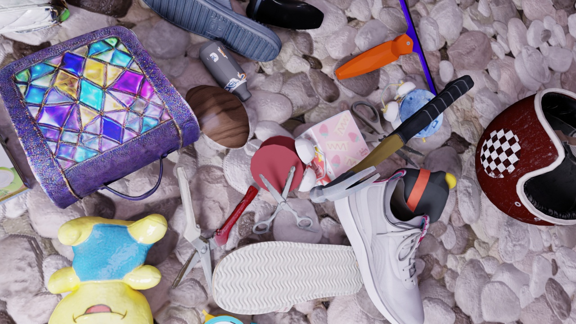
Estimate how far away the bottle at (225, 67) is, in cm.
67.9
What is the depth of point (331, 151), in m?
0.644
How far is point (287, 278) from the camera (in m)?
0.623
